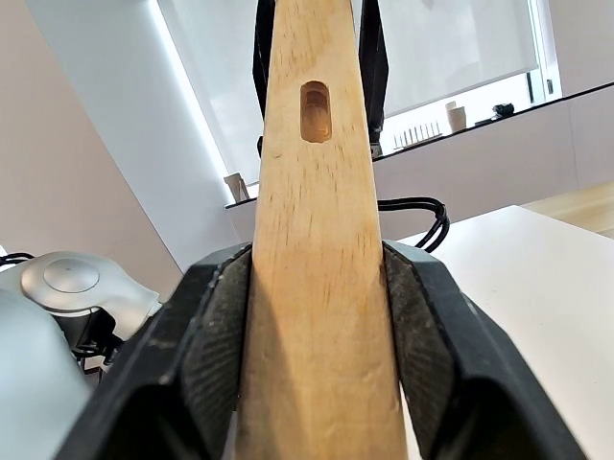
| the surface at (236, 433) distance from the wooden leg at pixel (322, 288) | 0.040 m |
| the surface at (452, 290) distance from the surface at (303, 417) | 0.045 m |
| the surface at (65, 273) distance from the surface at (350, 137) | 0.338 m |
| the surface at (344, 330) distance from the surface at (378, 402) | 0.018 m |
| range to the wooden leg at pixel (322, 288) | 0.082 m |
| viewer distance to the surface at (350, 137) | 0.103 m |
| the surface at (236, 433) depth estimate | 0.068 m |
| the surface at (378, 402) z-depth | 0.070 m |
